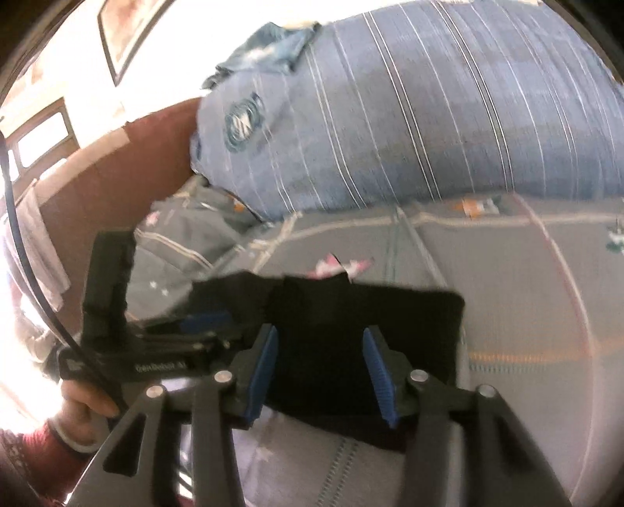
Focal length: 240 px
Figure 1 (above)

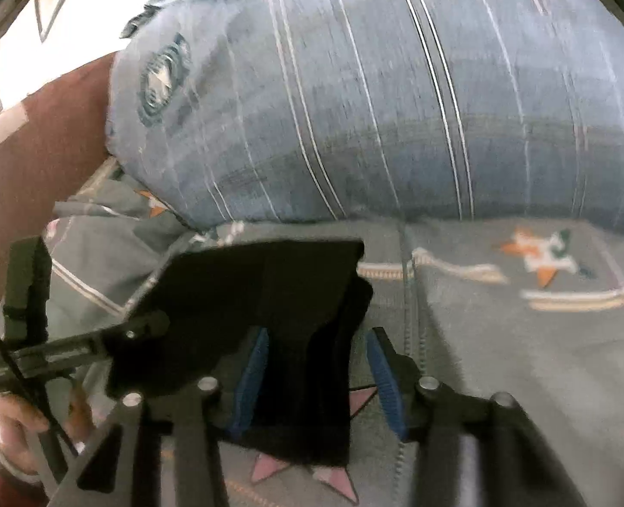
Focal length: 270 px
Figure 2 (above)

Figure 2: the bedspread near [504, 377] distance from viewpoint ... 113 millimetres
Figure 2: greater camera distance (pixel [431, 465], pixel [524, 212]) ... pixel [524, 212]
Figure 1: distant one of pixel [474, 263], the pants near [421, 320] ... pixel [474, 263]
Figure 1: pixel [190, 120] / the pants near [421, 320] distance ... 996 millimetres
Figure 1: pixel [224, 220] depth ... 554 millimetres
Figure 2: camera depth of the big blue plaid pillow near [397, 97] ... 224 millimetres
